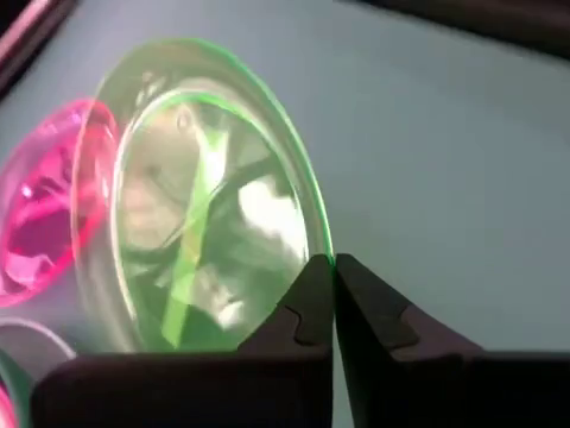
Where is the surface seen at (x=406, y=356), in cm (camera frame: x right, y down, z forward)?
(1.8, 2.1, 5.8)

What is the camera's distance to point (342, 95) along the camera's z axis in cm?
19.4

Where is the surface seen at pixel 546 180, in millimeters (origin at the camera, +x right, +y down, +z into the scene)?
(92, -12, 132)

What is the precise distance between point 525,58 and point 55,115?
334 mm

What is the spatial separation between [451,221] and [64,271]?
227mm

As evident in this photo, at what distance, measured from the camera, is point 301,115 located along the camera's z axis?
0.20 meters

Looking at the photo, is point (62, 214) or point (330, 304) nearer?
point (330, 304)

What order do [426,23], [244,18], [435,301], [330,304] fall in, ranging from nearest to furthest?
1. [330,304]
2. [435,301]
3. [426,23]
4. [244,18]

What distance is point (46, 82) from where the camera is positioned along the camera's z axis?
0.38 metres

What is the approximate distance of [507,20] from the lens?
0.518 feet

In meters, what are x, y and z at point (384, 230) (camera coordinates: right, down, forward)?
(0.040, 0.006, 0.155)

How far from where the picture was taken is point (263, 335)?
0.06 meters

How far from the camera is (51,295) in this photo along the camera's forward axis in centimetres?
24.1

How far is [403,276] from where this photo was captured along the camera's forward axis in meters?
0.14

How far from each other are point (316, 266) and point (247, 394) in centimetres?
5.9

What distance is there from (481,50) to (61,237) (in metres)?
0.27

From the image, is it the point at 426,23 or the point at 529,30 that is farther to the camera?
the point at 426,23

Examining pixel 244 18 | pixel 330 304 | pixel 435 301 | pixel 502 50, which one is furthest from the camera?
pixel 244 18

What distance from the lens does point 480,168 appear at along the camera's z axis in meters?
0.15

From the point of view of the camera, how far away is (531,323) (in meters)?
0.12

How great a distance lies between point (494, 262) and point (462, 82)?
0.08 m

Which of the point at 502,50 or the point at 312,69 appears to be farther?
the point at 312,69

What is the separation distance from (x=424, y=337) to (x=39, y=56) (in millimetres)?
487
